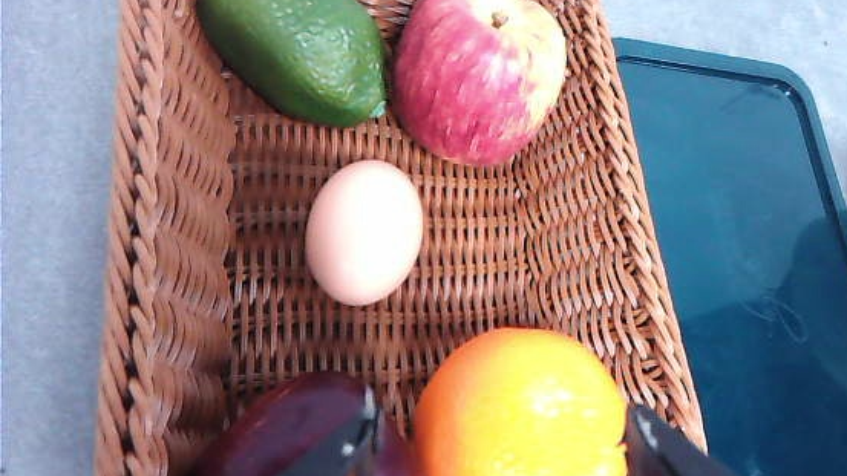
### Suppose the picture is reflected across a vertical line. Would the avocado then sit to the left or right of the red apple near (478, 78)?
right

### Asked to hand over the left-hand one of the two as seen in the picture, which would you give, the red apple or the avocado?
the avocado

